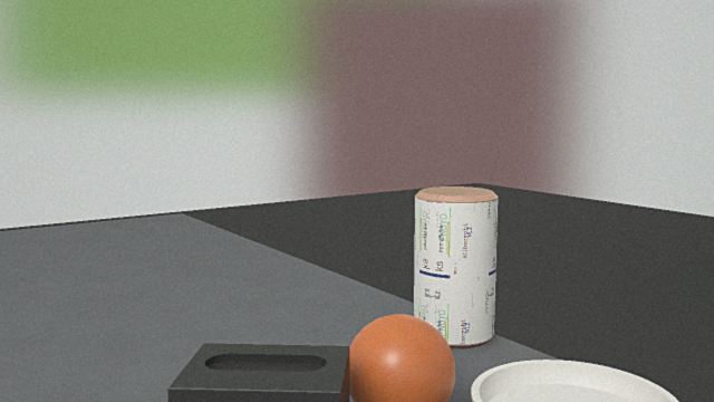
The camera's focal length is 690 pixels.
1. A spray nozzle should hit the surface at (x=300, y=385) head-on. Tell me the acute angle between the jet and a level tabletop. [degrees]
About 89 degrees.
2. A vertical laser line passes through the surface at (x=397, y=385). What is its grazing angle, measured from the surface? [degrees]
About 7 degrees.
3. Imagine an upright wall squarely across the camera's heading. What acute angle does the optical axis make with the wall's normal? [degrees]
About 9 degrees.
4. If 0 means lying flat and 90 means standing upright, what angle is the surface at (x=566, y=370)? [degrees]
About 80 degrees.
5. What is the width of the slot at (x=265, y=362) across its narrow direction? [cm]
About 2.3 cm.
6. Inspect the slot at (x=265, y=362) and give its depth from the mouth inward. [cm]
About 0.4 cm.
